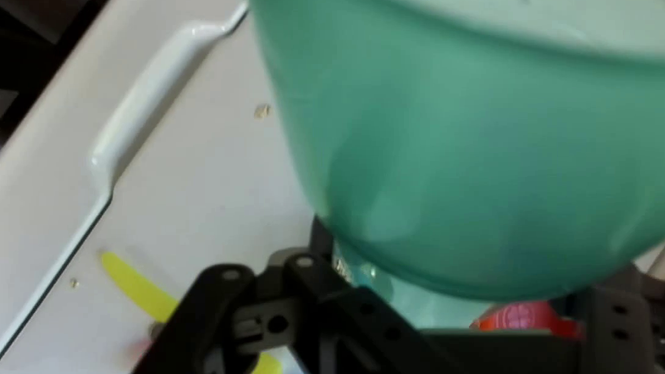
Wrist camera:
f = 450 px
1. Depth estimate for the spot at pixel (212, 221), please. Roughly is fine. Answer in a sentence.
It's about 366mm away.
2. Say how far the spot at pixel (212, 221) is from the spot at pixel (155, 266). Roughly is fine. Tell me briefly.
Just about 58mm.
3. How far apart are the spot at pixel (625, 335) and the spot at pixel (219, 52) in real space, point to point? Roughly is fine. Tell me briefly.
Around 330mm, point to point.
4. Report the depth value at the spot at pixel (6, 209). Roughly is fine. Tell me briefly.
Estimated at 349mm.
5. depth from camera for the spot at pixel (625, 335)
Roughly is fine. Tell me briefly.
Roughly 85mm.
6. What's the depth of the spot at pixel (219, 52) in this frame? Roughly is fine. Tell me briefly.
350mm, roughly.
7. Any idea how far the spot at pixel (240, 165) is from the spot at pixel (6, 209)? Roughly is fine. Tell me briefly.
Roughly 178mm in a straight line.
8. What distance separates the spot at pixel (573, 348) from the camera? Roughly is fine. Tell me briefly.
Roughly 90mm from the viewpoint.
